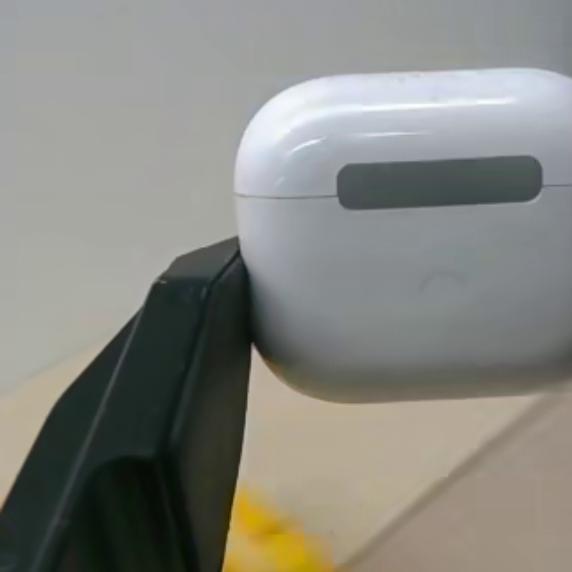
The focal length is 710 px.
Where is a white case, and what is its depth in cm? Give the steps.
Position in the image: (436, 217)
Edge pixels: (428, 74), (441, 396)
Size in the image = √((441 - 428)² + (396 - 74)²) = 322 px
Physical size ≈ 4.0 cm
Depth = focal length · physical size / size in the image = 710 · 4.0 / 322 = 8.8 cm
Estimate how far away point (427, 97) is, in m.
0.085
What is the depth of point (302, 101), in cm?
8.6
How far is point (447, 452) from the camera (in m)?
0.319
